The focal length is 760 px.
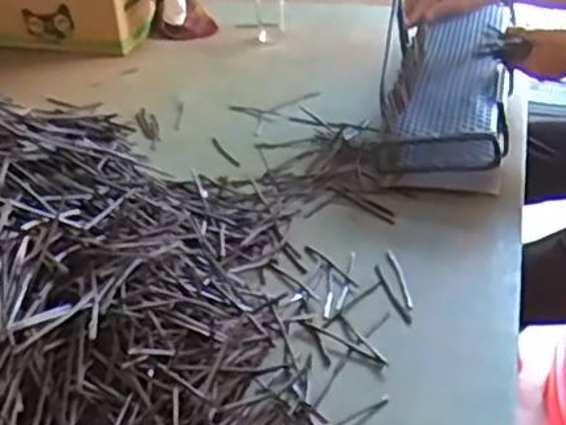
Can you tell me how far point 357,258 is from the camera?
838mm

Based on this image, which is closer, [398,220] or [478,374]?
[478,374]

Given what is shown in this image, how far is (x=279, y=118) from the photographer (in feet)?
3.82

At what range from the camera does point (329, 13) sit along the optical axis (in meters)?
1.45

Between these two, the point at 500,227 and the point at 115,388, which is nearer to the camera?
the point at 115,388

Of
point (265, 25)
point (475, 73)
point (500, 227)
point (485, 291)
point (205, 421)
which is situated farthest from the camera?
point (265, 25)

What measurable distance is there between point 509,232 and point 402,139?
171 millimetres

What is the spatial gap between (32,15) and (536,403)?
123.3 centimetres

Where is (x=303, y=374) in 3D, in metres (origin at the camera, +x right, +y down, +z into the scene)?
(0.019, 0.142, 0.682)

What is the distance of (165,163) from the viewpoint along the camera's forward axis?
106.9 cm

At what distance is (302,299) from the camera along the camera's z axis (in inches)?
30.18

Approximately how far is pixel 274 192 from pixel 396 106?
193 mm

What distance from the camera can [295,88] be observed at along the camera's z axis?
4.613 feet

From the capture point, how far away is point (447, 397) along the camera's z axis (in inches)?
25.95

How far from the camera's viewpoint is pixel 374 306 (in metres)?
0.77

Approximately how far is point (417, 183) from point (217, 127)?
0.35m

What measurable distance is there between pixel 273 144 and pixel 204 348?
0.49 m

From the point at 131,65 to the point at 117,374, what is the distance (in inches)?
33.37

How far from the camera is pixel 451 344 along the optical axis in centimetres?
71.4

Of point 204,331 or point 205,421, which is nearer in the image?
point 205,421

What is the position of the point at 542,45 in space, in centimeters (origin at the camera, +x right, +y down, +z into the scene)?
(35.1, -22.4, 99.0)

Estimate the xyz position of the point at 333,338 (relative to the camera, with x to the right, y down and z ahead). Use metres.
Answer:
(0.049, 0.119, 0.727)

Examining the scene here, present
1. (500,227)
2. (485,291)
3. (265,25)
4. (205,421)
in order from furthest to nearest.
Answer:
1. (265,25)
2. (500,227)
3. (485,291)
4. (205,421)
